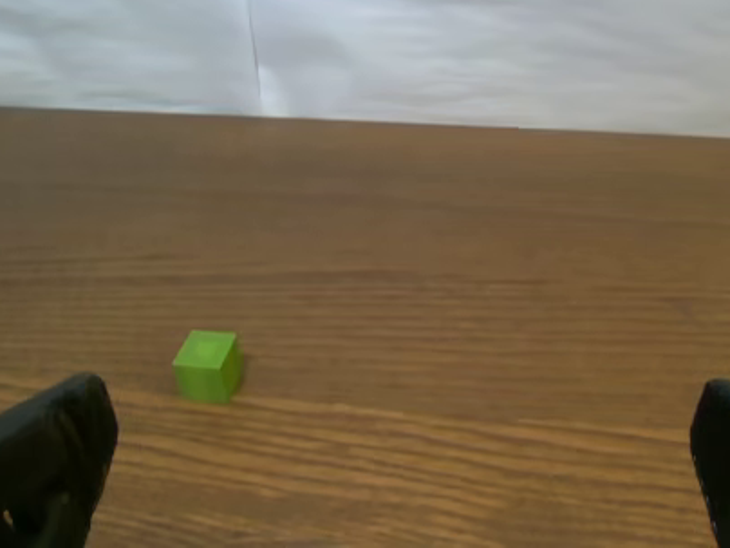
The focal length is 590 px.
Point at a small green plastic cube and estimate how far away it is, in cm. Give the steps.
Position in the image: (208, 360)
Endpoints: (207, 331), (207, 400)
Apparent size = 400 - 331 = 69 px
Physical size ≈ 3.6 cm
Distance = focal length · physical size / apparent size = 590 · 3.6 / 69 = 30.8 cm
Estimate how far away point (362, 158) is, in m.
0.565
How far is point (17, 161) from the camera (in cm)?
55.6
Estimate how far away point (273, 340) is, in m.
0.358
